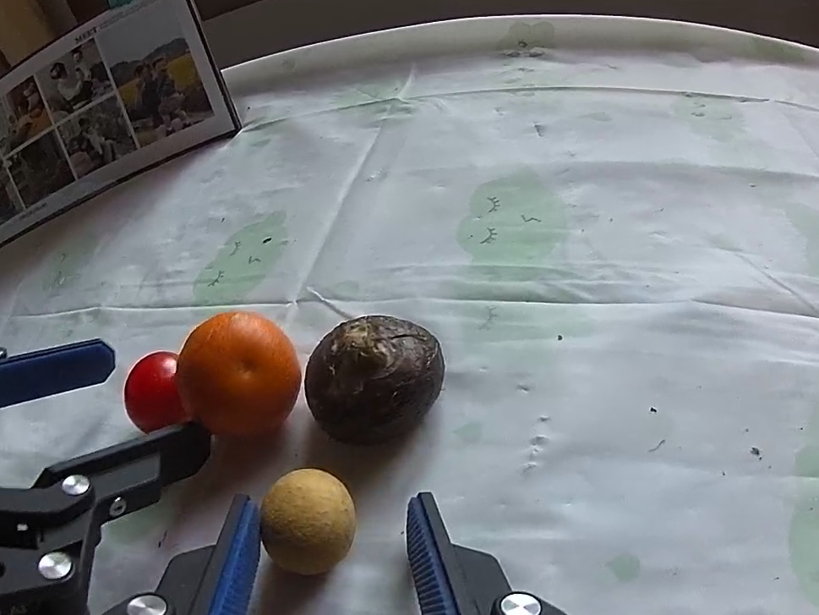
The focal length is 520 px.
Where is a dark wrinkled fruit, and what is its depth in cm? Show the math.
Location: (373, 373)
Edge pixels: (304, 379), (443, 379)
Apparent span = 443 - 304 = 139 px
Physical span ≈ 4.0 cm
Distance = focal length × physical span / apparent span = 520 × 4.0 / 139 = 15.0 cm
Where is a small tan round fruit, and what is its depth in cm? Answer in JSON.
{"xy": [307, 507], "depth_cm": 11.3}
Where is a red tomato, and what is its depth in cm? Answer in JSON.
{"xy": [152, 400], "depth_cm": 16.7}
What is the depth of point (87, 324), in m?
0.25
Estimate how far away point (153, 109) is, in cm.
35.2
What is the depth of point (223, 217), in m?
0.28
